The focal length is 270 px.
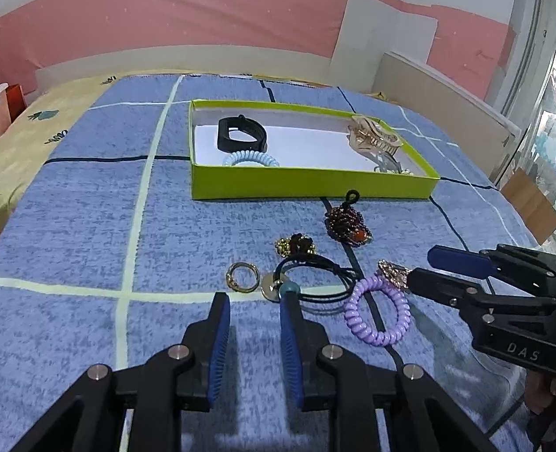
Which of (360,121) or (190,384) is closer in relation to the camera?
(190,384)

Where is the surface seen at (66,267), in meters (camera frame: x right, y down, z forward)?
(-0.144, 0.029, 0.142)

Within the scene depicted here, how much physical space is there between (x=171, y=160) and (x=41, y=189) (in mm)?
140

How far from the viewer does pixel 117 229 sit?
0.176m

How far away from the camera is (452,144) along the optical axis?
510 millimetres

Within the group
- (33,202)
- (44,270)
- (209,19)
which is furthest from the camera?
(209,19)

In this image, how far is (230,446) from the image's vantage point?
0.319 feet

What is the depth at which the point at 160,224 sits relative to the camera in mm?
188

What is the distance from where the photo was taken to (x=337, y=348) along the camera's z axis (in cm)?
7.9

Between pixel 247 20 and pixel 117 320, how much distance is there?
4.783 ft

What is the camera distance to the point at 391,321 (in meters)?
0.169

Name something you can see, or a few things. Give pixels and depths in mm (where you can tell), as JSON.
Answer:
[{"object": "teal bead", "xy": [288, 288]}, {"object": "lime-green tray", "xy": [315, 188], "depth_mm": 237}, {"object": "purple coil tie", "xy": [379, 314]}, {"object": "gold ring", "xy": [241, 277]}, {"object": "blue checked bedspread", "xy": [81, 213], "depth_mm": 176}, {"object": "black band", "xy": [241, 134]}]

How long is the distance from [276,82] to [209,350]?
1.744 ft

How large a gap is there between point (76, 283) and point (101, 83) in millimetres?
1409

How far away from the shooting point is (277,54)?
1253 mm

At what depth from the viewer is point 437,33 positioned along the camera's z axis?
89.9 cm

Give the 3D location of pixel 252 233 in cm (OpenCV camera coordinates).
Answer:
(-1.9, 0.5, 20.1)

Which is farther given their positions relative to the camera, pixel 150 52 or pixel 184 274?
pixel 150 52
